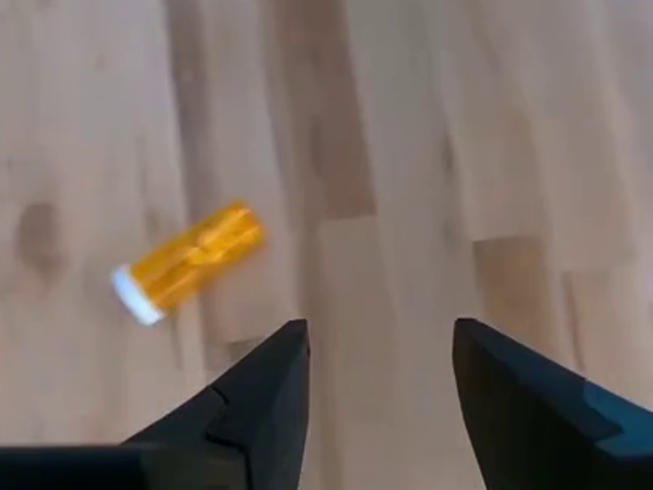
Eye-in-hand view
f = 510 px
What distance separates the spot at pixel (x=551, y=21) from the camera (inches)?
10.4 inches
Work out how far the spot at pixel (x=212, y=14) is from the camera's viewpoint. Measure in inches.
9.7 inches
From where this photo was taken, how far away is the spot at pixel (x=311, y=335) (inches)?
9.1 inches
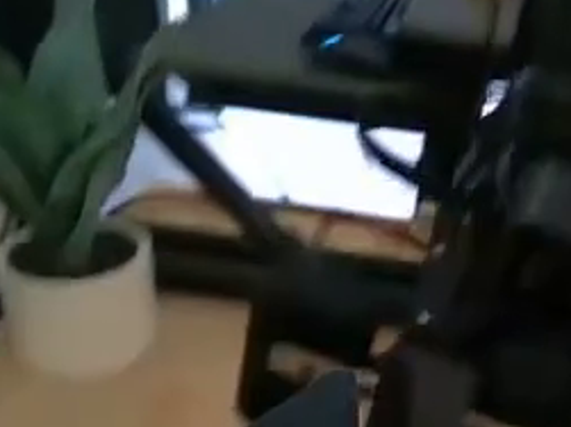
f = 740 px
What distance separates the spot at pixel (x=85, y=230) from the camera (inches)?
20.0 inches
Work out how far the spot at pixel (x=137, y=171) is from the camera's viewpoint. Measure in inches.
31.4 inches
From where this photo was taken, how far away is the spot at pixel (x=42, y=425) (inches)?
19.2 inches
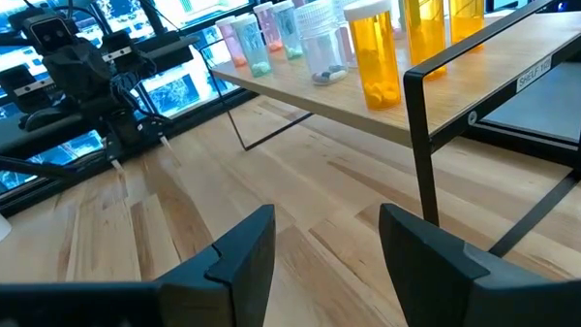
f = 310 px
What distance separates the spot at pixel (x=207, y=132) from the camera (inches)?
26.5 inches
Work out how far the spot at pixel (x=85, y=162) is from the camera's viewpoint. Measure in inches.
27.2 inches
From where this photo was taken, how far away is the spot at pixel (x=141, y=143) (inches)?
27.1 inches
